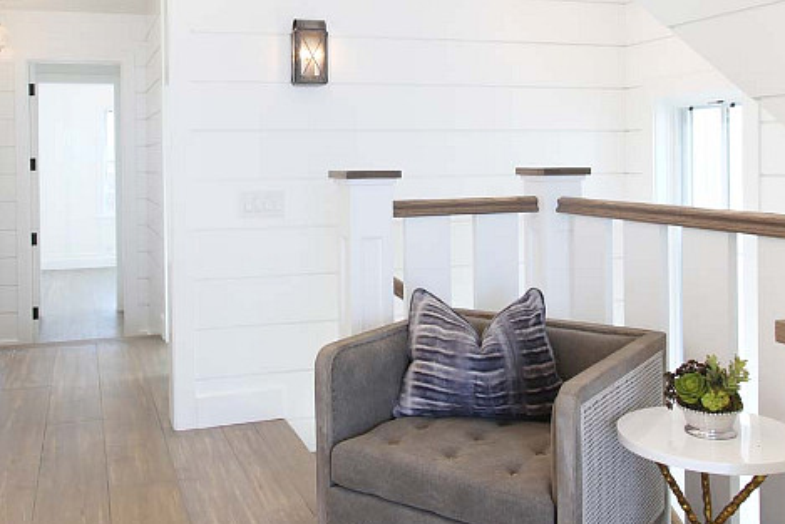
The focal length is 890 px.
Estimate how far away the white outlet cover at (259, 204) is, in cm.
425.8
